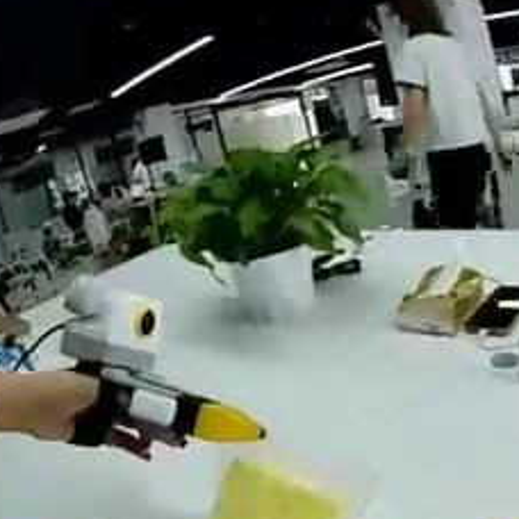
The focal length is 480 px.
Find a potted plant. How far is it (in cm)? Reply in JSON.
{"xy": [260, 210], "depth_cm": 76.7}
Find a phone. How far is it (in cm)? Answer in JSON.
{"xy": [504, 310], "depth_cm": 68.7}
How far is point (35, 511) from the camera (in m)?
0.520
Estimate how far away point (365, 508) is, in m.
0.422
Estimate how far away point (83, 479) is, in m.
0.566
